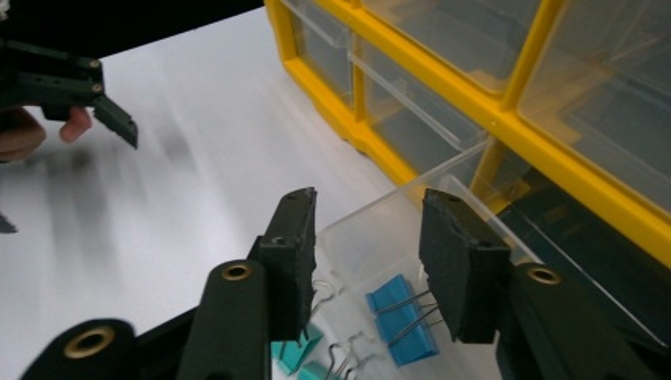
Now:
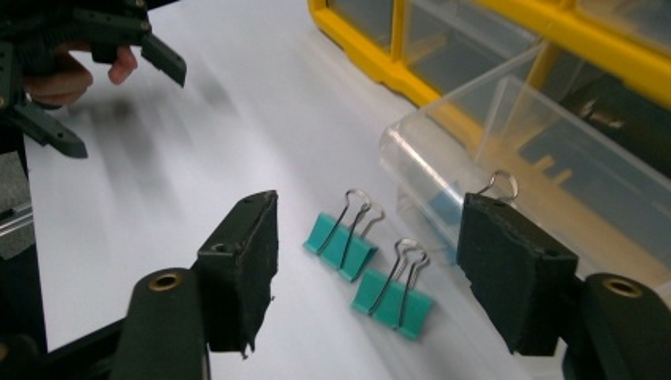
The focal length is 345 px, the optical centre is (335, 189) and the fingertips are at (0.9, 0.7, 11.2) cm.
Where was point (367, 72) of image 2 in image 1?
[334, 127]
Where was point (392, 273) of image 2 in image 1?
[329, 372]
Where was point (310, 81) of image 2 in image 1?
[275, 135]
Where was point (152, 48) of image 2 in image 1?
[104, 112]
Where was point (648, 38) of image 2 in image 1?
[584, 155]
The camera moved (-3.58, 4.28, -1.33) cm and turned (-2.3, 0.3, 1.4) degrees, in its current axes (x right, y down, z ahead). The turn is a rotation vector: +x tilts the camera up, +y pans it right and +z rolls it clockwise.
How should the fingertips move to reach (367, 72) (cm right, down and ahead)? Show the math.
Match in image 1: (334, 127)
Lens distortion: small
Without the rotation = (334, 127) rotated by (2.3, -0.3, -1.4) degrees = (330, 113)
Parallax in y = 113 - 72 = 41 px
Pixels from centre = 113 - 189 = -76 px
Depth = (focal length * move down - pixels from centre * move ahead) / parallax = (345 * 4.28 - (-76) * (-1.33)) / 41 = (1476.6 - 101.08) / 41 = 1375.52 / 41 = 33.5 cm
Right of the camera = (x - centre x) * depth / focal length = (367 - 335) * 33.5 / 345 = 3.1 cm
Down from the camera = (y - centre y) * depth / focal length = (72 - 189) * 33.5 / 345 = -11.4 cm
From the fingertips = (right, down, depth) - fingertips = (3.1, -11.4, 33.5) - (0.9, 0.7, 11.2) = (2.2, -12.1, 22.3) cm
If I closed now, would that point be between the fingertips? no
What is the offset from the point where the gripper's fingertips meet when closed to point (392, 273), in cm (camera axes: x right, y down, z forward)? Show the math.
Match in image 1: (329, 372)
Lens distortion: small
Without the rotation = (329, 372) rotated by (2.3, -0.3, -1.4) degrees = (332, 355)
Parallax in y = 355 - 273 = 82 px
Pixels from centre = 355 - 189 = 166 px
Depth = (focal length * move down - pixels from centre * move ahead) / parallax = (345 * 4.28 - 166 * (-1.33)) / 82 = (1476.6 - (-220.78)) / 82 = 1697.38 / 82 = 20.7 cm
Right of the camera = (x - centre x) * depth / focal length = (392 - 335) * 20.7 / 345 = 3.4 cm
Down from the camera = (y - centre y) * depth / focal length = (273 - 189) * 20.7 / 345 = 5.0 cm
From the fingertips = (right, down, depth) - fingertips = (3.4, 5.0, 20.7) - (0.9, 0.7, 11.2) = (2.5, 4.3, 9.5) cm
If I closed now, would that point be between the fingertips? no
